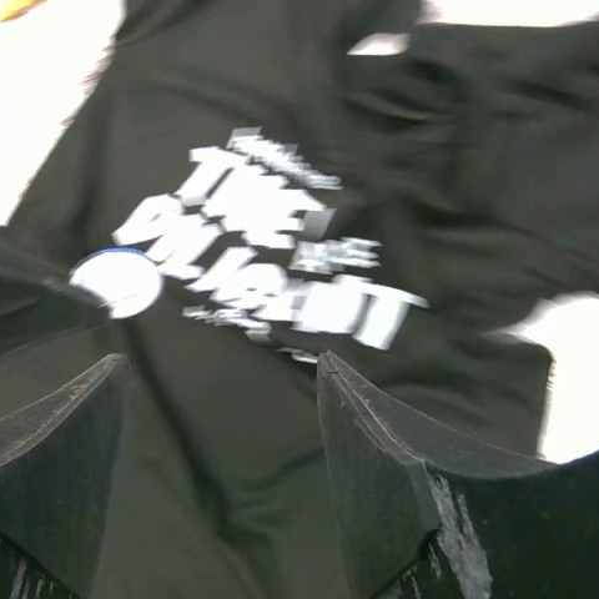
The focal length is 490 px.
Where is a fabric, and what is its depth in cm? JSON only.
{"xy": [230, 190], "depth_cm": 36.6}
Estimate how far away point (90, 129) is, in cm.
42.1
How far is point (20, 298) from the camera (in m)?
0.20
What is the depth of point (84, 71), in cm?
44.0
